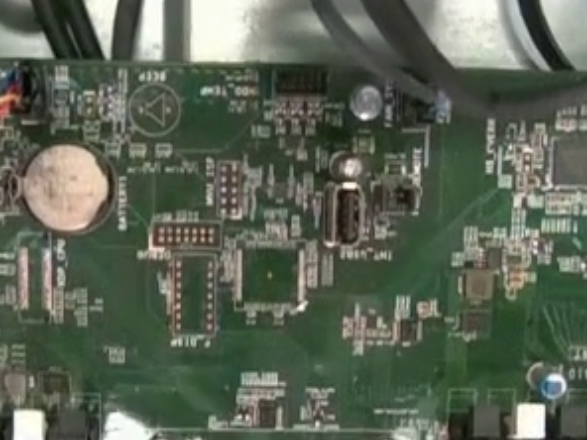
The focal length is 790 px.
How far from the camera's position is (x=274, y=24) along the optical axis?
204 millimetres

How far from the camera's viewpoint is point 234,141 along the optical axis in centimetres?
19.0

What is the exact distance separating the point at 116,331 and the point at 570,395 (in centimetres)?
11.4

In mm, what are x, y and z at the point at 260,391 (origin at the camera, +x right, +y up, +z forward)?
(-8, -42, 192)

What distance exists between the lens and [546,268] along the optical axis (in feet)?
0.651

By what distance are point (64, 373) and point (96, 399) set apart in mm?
10

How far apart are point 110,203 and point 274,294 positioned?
45mm

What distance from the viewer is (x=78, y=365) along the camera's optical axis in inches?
7.40

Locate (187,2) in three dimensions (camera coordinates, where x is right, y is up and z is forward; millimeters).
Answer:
(-27, 55, 203)

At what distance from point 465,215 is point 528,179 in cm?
1.8

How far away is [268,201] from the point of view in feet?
0.628

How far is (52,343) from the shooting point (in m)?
0.187

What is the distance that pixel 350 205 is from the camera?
0.591 ft

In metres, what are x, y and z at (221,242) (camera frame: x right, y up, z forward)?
(-0.018, -0.006, 0.190)

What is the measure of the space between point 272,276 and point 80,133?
0.057 metres

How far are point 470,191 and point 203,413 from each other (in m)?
0.085

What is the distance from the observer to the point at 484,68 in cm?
19.5

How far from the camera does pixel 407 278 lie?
0.195 m
